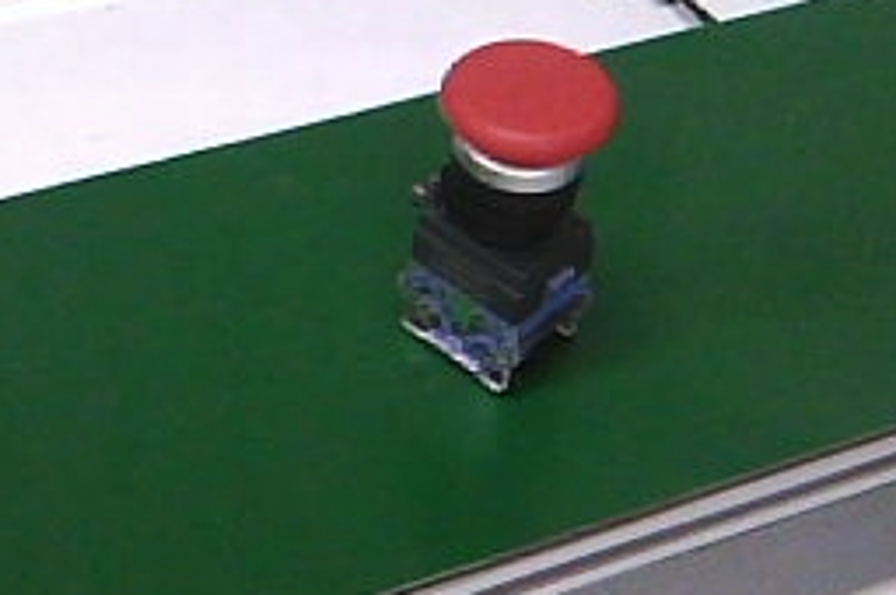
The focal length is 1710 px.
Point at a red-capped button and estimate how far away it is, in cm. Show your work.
Location: (523, 103)
Opposite edges: (442, 103), (617, 103)
Apparent size = 617 - 442 = 175 px
Real size: about 3.5 cm
Depth = focal length * real size / apparent size = 1710 * 3.5 / 175 = 34.2 cm
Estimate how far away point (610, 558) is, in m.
0.385
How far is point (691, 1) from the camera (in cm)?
61.4
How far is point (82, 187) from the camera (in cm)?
44.2
